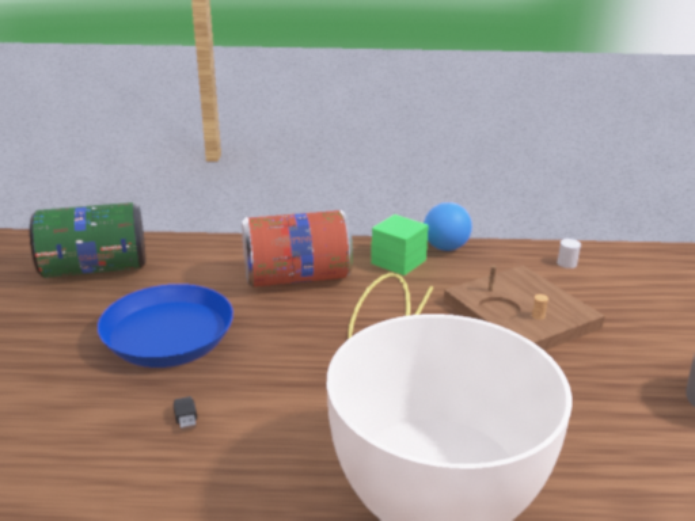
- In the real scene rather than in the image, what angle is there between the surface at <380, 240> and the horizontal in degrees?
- about 90°
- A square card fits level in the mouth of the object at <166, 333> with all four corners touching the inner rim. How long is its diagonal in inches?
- about 4.9 inches
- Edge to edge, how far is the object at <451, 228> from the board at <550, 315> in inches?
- about 2.7 inches
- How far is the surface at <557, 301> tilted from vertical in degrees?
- about 90°
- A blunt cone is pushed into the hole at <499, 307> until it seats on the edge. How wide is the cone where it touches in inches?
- about 1.7 inches
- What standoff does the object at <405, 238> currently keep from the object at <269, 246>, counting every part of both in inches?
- about 1.3 inches
